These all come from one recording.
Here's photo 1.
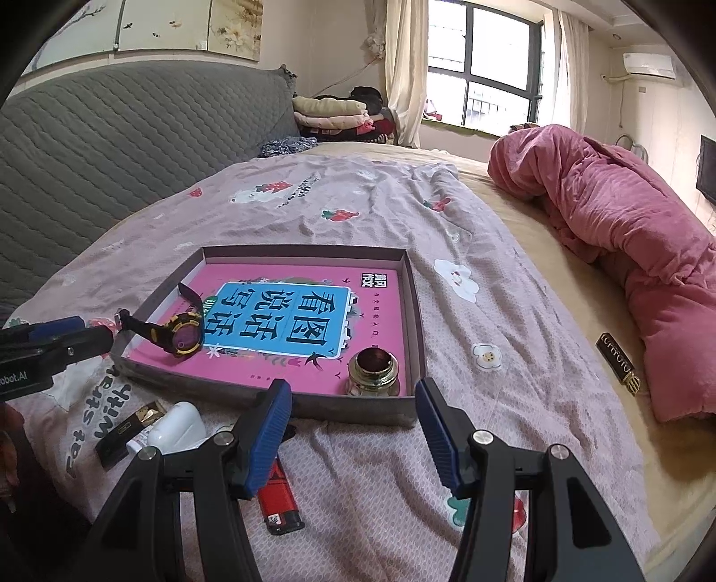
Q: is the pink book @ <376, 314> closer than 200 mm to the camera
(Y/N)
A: N.
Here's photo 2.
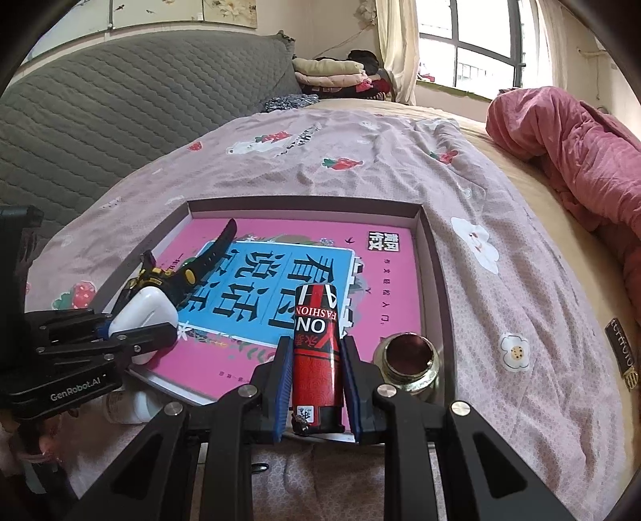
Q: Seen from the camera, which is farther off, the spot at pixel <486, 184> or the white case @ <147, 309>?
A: The spot at pixel <486, 184>.
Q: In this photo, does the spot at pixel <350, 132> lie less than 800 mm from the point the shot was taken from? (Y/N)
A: Y.
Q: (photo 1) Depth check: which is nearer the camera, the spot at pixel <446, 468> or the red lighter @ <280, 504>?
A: The spot at pixel <446, 468>.
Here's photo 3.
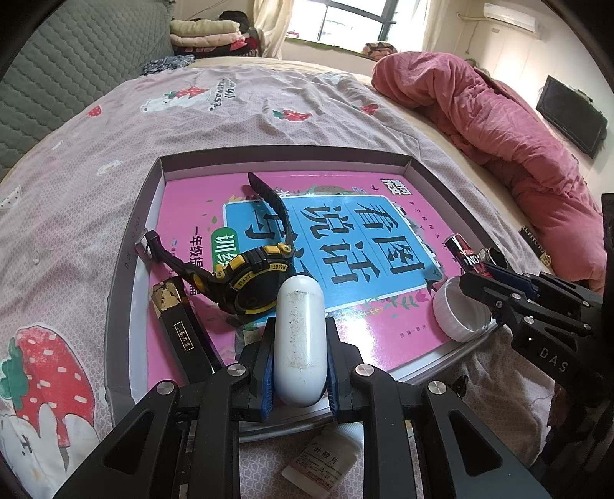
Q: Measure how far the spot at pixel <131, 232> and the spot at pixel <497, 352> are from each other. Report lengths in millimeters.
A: About 302 mm.
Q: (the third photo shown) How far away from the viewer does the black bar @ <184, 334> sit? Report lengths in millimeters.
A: About 98 mm.
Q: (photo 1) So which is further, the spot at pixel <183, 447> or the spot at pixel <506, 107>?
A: The spot at pixel <506, 107>.
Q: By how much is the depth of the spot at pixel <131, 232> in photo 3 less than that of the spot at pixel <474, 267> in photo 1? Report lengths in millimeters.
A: 269 mm.
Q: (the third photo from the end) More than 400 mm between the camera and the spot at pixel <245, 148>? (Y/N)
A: Y.
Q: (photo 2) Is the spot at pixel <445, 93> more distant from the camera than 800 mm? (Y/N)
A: Y.
